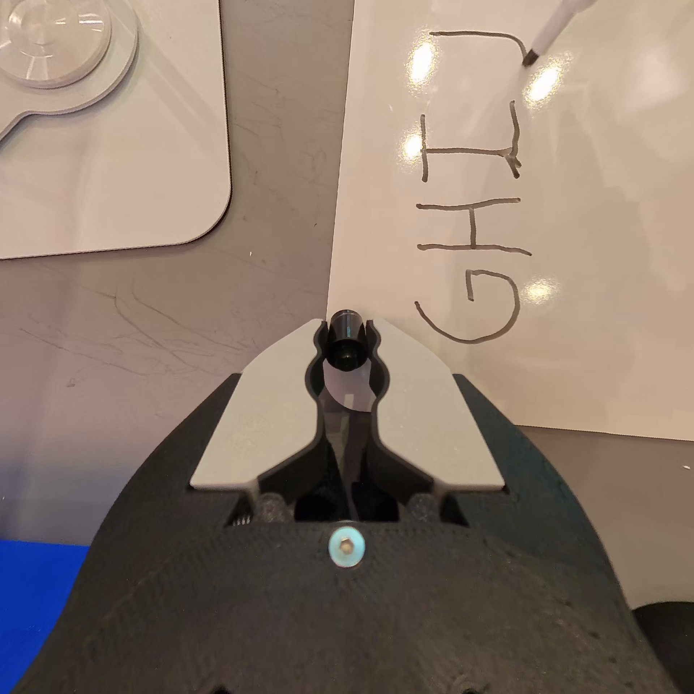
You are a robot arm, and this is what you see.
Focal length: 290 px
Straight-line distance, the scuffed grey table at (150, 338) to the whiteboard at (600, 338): 8.9 inches.
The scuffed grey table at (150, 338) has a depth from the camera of 5.8 inches.
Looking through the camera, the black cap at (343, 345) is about 4.7 inches away.
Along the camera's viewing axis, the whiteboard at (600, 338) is 5.7 inches out.
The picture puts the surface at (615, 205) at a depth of 5.9 inches.
